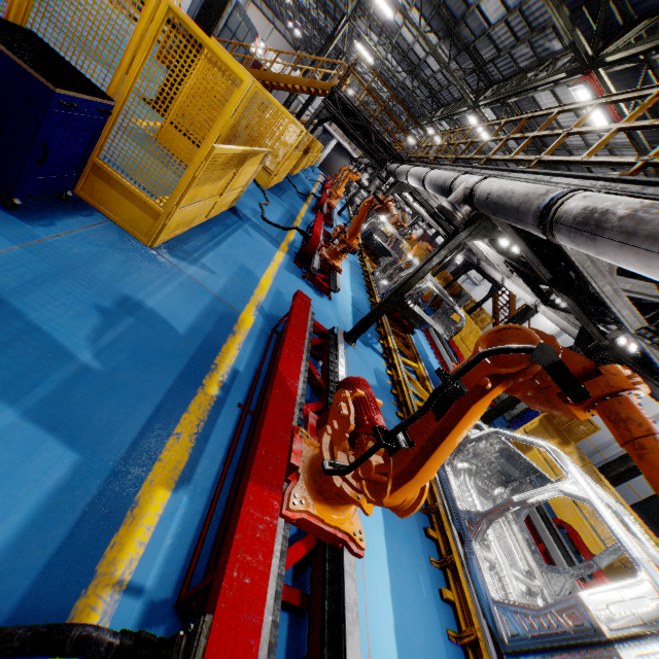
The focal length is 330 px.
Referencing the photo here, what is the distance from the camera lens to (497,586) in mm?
3734

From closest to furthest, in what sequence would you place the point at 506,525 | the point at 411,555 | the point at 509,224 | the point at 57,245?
1. the point at 57,245
2. the point at 411,555
3. the point at 506,525
4. the point at 509,224

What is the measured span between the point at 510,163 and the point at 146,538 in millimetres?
24720

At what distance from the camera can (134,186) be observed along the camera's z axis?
12.6ft

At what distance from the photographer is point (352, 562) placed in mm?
2492

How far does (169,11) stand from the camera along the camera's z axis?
3.12m

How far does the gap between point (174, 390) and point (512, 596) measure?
13.8ft

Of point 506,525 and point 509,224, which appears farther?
point 509,224

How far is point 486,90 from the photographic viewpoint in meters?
14.7

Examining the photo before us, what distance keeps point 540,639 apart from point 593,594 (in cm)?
56

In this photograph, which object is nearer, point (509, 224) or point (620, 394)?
point (620, 394)

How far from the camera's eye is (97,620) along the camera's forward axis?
5.41ft

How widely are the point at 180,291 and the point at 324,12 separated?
31634 mm

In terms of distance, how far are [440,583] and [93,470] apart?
365 centimetres

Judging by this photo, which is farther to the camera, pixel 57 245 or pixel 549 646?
pixel 57 245

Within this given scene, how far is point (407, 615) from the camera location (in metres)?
3.01

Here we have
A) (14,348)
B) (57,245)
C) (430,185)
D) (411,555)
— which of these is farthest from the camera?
(430,185)

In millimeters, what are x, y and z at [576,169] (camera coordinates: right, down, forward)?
(11162, -7247, 14914)

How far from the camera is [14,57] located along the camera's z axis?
8.10ft

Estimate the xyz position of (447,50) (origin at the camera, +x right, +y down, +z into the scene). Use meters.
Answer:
(5.63, -13.29, 15.73)

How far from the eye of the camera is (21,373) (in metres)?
2.17

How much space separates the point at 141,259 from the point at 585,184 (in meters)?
5.33

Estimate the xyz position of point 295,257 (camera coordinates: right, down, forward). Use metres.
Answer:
(-0.86, -1.78, 8.18)
